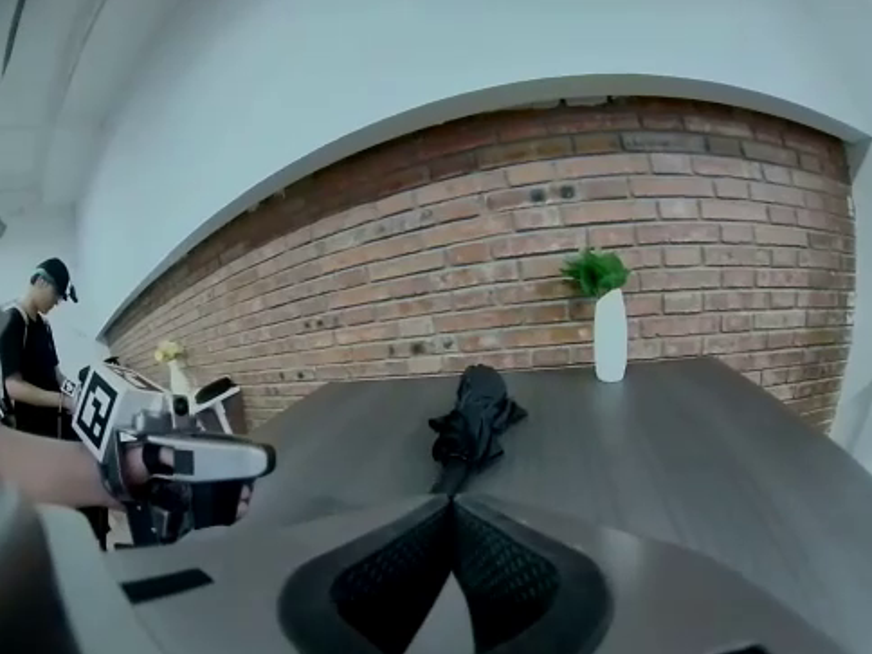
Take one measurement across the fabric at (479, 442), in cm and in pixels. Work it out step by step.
Real size ≈ 10.7 cm
Endpoints: (443, 416), (500, 457)
Apparent size = √((500 − 443)² + (457 − 416)²) = 70 px
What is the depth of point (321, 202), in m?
0.73
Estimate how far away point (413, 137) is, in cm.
61.5
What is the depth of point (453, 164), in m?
0.62
